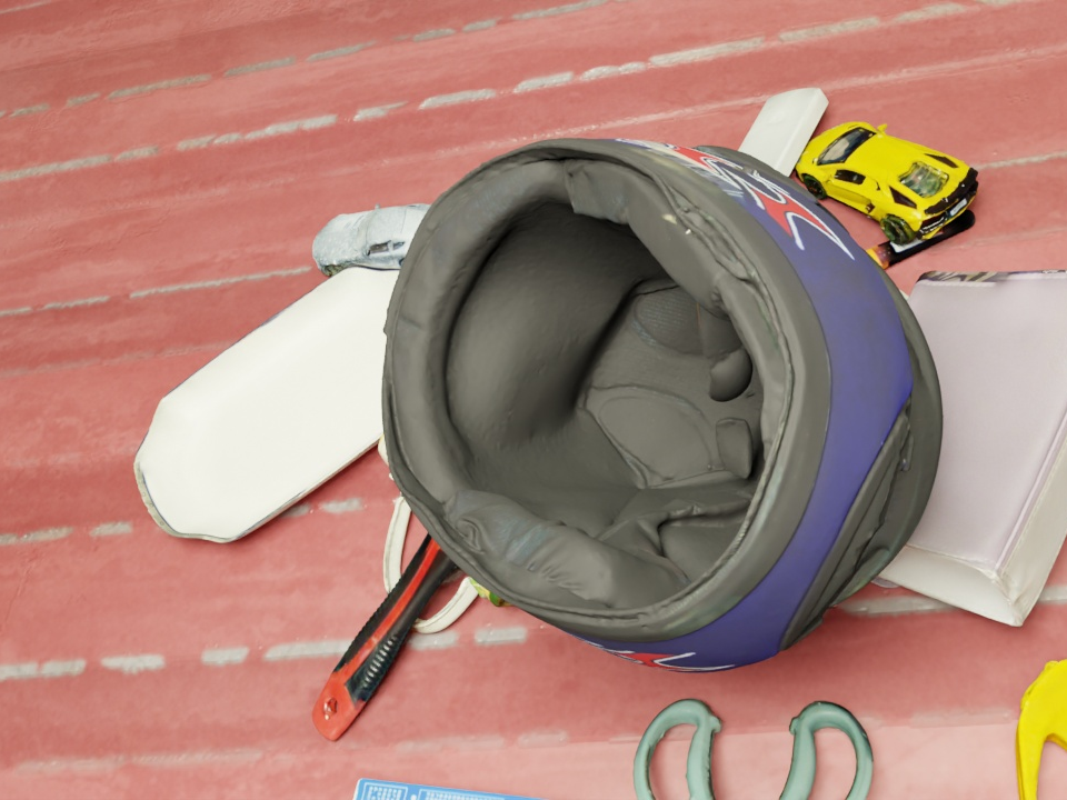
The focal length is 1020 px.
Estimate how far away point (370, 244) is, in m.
0.828
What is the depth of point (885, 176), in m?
0.735
